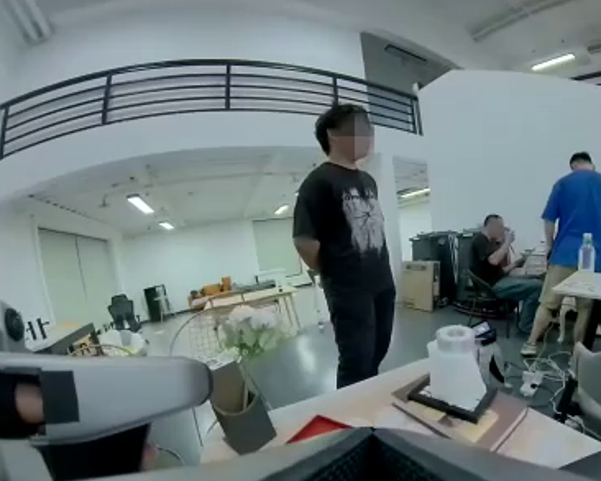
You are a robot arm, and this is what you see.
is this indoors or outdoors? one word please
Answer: indoors
farther from camera: the spot at [470, 288] or the person seen at [348, 261]?
Answer: The spot at [470, 288] is further.
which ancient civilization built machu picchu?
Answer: machu picchu was built by the inca.
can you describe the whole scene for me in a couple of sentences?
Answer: it's a wide-angle view of a large white room with a black-railed balcony above and a grey floor. a man in a dark printed t-shirt stands in the middle behind a table holding white flowers and a white cylindrical object, while one person sits and another in a blue shirt stands on the right. part of some grey and black equipment shows at the left edge.
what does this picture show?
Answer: a man in a black t-shirt stands near a cluttered table in a bright, white-walled workspace, with two other people off to the right.
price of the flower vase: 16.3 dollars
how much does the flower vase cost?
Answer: 16.3 dollars
